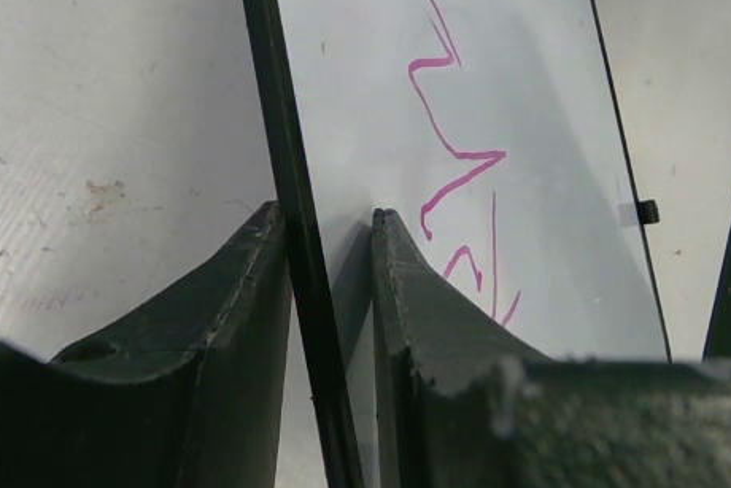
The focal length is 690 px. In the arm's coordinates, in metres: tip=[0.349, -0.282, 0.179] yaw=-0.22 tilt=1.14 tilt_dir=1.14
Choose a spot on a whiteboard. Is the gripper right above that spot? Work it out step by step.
Whiteboard: at (458, 115)
Where the gripper would land: (330, 221)
Error right in the image ≈ 0.052 m
Error up in the image ≈ 0.037 m
Image right, in the arm's axes = (cos(yaw), sin(yaw)) = (cos(-0.22), sin(-0.22)) = (0.976, -0.218)
Image up, in the arm's axes = (-sin(yaw), cos(yaw)) = (0.218, 0.976)
Move = error right * image right + error up * image up = 0.052 * (0.976, -0.218) + 0.037 * (0.218, 0.976) = (0.059, 0.025) m
Target = tip + move = (0.349, -0.282) + (0.059, 0.025) = (0.408, -0.257) m
Length of the move = sqrt(0.059^2 + 0.025^2) = 0.064 m
Lined up (within 0.02 m)? 0.064 >= 0.02, so no
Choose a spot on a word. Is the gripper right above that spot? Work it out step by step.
Word: at (485, 158)
Where the gripper would land: (330, 221)
Error right in the image ≈ 0.068 m
Error up in the image ≈ 0.026 m
Image right, in the arm's axes = (cos(yaw), sin(yaw)) = (cos(-0.22), sin(-0.22)) = (0.976, -0.218)
Image up, in the arm's axes = (-sin(yaw), cos(yaw)) = (0.218, 0.976)
Move = error right * image right + error up * image up = 0.068 * (0.976, -0.218) + 0.026 * (0.218, 0.976) = (0.072, 0.011) m
Target = tip + move = (0.349, -0.282) + (0.072, 0.011) = (0.421, -0.271) m
Length of the move = sqrt(0.072^2 + 0.011^2) = 0.073 m
Lined up (within 0.02 m)? 0.073 >= 0.02, so no
